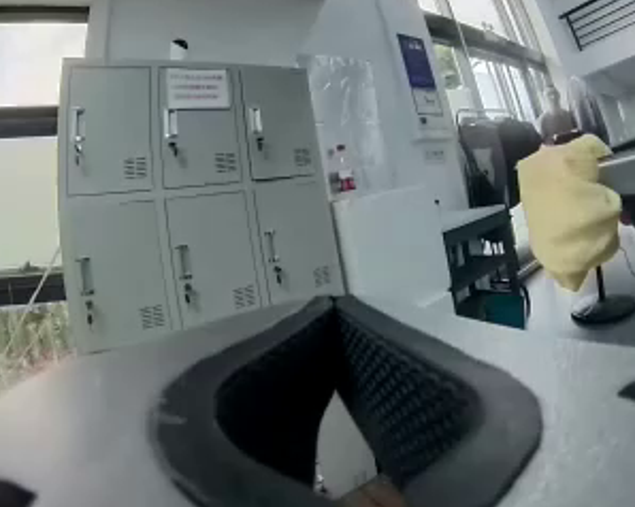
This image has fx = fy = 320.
Of the cloth at (574, 209) and the point at (143, 79), which has the smaller depth? Use a full sentence.
Answer: In the depth comparison of the cloth at (574, 209) and the point at (143, 79), the closer one is the cloth at (574, 209).
Of the point at (346, 220) and the point at (297, 318), which has the smaller depth? Use a full sentence.
Answer: In the depth comparison of the point at (346, 220) and the point at (297, 318), the closer one is the point at (297, 318).
Of the point at (250, 284) and the point at (393, 56), which has the smaller depth? Use a full sentence.
Answer: In the depth comparison of the point at (250, 284) and the point at (393, 56), the closer one is the point at (250, 284).
